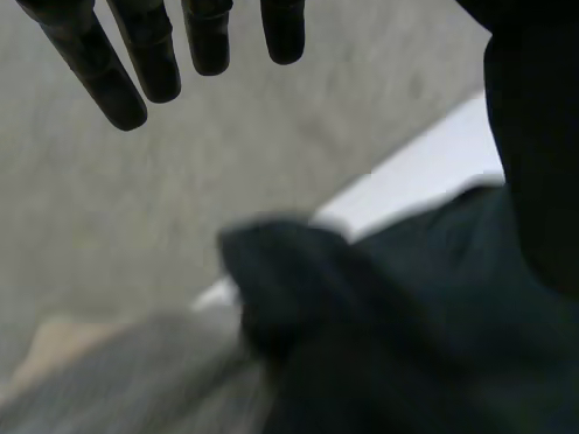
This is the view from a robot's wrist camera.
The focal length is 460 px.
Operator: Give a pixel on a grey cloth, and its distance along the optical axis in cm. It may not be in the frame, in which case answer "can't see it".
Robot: [99, 428], 26.5 cm
